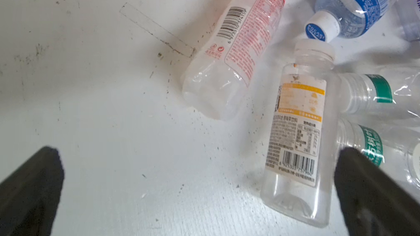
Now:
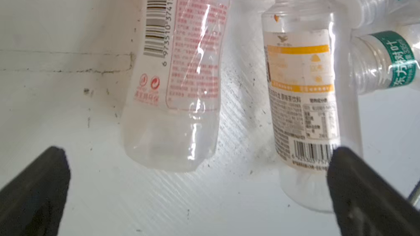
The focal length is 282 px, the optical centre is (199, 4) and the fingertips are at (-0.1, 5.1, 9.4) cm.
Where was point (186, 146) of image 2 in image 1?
[227, 91]
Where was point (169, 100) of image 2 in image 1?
[226, 59]
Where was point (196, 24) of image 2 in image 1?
[253, 32]
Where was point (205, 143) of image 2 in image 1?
[235, 100]
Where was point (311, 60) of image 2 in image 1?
[311, 96]
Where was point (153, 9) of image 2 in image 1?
[231, 15]
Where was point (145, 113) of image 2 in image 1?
[209, 61]
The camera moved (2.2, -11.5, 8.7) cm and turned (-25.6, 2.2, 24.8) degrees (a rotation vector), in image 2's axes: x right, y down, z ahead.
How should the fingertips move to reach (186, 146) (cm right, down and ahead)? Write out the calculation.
Same point in image 1: (227, 91)
Lens distortion: small
With the camera's turn undone = (227, 91) rotated by (25.6, -2.2, -24.8) degrees = (222, -51)
Parallax in y = -51 - 146 = -197 px
Pixels from centre = -51 - 4 = -55 px
Depth = (focal length * move down - pixels from centre * move ahead) / parallax = (282 * (-11.5) - (-55) * 8.7) / (-197) = (-3243 - (-478.5)) / (-197) = -2764.5 / (-197) = 14.0 cm
Right of the camera ≈ -0.6 cm
Down from the camera ≈ 6.6 cm
From the fingertips = (right, down, depth) - fingertips = (-0.6, 6.6, 14.0) - (-0.1, 5.1, 9.4) = (-0.5, 1.5, 4.6) cm
Is that point where the fingertips would close? no
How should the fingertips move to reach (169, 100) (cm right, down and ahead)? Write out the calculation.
Same point in image 1: (226, 59)
Lens distortion: small
With the camera's turn undone = (226, 59) rotated by (25.6, -2.2, -24.8) degrees = (209, -80)
Parallax in y = -80 - 100 = -180 px
Pixels from centre = -80 - 4 = -84 px
Depth = (focal length * move down - pixels from centre * move ahead) / parallax = (282 * (-11.5) - (-84) * 8.7) / (-180) = (-3243 - (-730.8)) / (-180) = -2512.2 / (-180) = 14.0 cm
Right of the camera ≈ -1.5 cm
Down from the camera ≈ 4.4 cm
From the fingertips = (right, down, depth) - fingertips = (-1.5, 4.4, 14.0) - (-0.1, 5.1, 9.4) = (-1.4, -0.7, 4.6) cm
Is that point where the fingertips would close? no
